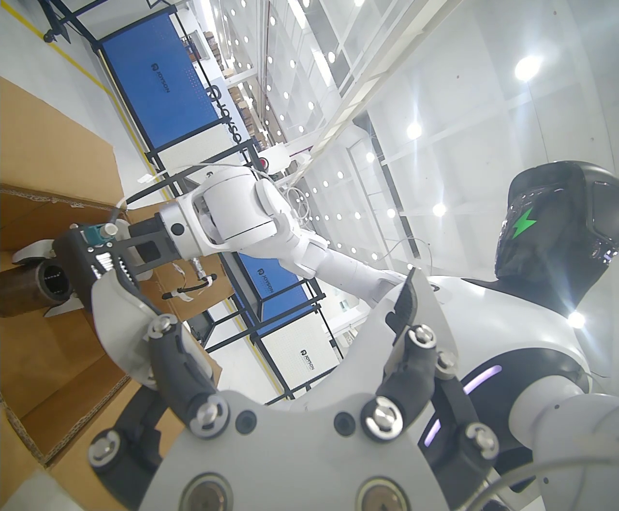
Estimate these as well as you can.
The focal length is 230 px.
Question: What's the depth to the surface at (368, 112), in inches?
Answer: about 180.9 inches

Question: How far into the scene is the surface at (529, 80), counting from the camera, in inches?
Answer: about 91.0 inches

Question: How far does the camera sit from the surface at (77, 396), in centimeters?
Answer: about 24.4 centimeters

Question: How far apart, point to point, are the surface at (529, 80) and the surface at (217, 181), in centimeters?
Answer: about 392.2 centimeters

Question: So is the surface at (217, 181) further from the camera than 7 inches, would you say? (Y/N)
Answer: Y

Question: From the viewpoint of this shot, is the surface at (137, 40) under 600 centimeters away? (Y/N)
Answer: Y

